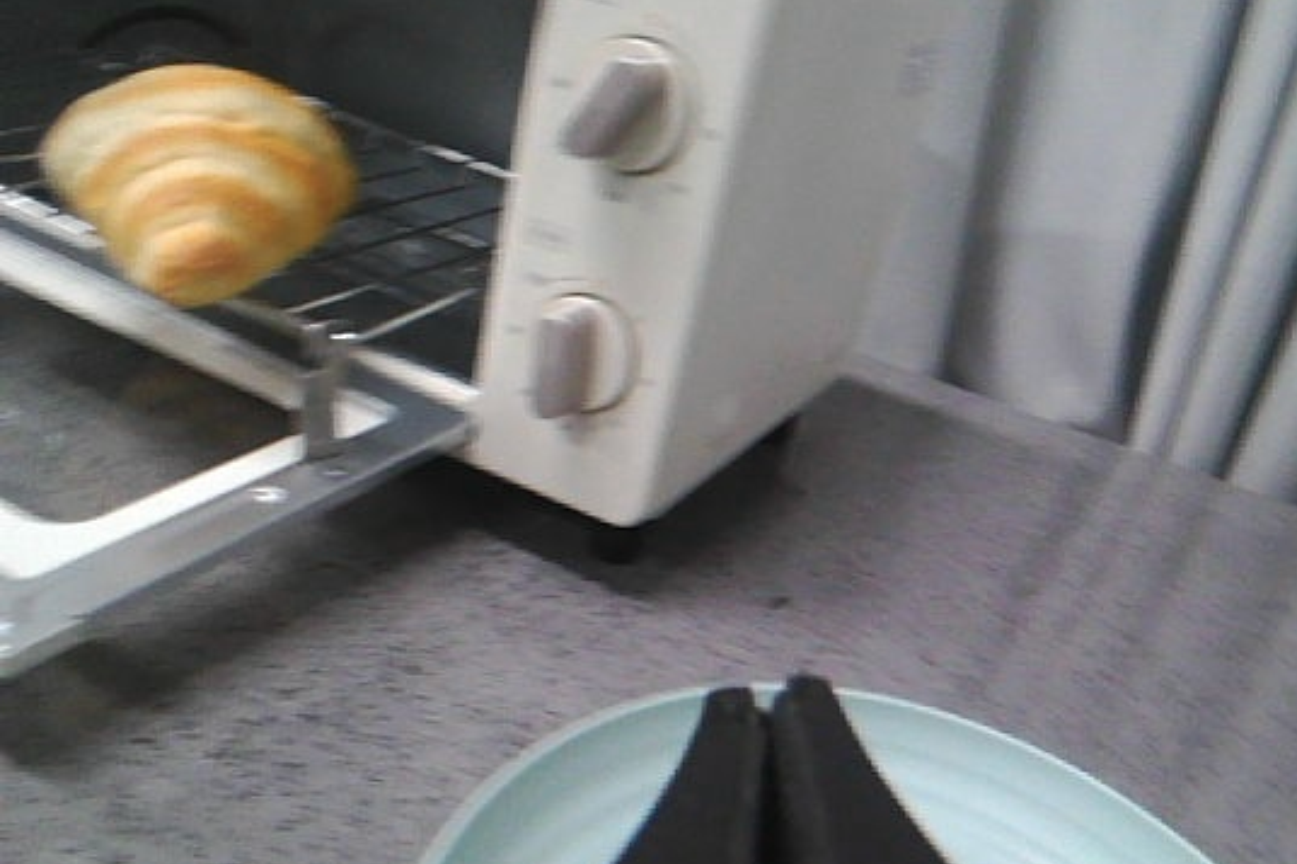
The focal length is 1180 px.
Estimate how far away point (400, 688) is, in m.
0.318
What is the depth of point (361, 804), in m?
0.278
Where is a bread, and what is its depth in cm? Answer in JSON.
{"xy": [206, 173], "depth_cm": 33.2}
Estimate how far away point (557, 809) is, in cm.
27.0
